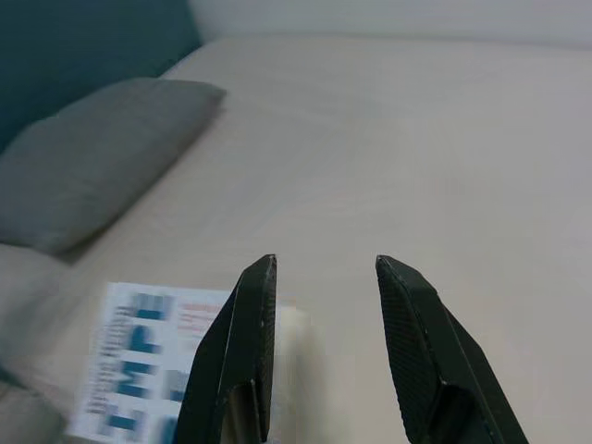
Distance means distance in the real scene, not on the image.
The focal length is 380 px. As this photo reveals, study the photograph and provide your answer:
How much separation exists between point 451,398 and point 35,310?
550mm

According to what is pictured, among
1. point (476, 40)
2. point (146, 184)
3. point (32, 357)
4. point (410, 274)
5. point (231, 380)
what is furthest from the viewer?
point (476, 40)

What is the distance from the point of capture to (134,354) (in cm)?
36.2

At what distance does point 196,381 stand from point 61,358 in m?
0.449

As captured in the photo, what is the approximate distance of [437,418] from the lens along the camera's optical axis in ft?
0.238

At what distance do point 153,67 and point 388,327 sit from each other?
940mm

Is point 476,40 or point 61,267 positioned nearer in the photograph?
point 61,267

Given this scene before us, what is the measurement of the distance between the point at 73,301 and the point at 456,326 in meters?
0.513

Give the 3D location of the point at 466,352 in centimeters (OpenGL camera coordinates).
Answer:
(3.3, -2.5, -7.3)

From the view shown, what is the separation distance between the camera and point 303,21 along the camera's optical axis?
2.925ft

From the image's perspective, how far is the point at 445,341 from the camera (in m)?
0.075

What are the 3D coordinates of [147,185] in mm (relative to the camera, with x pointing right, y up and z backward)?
(-235, 55, -605)

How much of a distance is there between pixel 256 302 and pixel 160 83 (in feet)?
2.232

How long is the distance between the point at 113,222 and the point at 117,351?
254 millimetres

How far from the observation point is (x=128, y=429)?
1.106 ft

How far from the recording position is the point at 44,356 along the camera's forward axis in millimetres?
436

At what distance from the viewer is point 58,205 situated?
47.7 centimetres

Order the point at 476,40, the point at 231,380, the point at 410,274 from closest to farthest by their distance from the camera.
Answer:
the point at 231,380
the point at 410,274
the point at 476,40

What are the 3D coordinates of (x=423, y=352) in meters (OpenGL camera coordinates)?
(0.025, -0.026, -0.074)

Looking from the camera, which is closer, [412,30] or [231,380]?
[231,380]

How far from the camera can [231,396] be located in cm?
6.7

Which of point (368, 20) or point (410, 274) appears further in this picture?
point (368, 20)

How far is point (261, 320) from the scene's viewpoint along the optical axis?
0.082 m
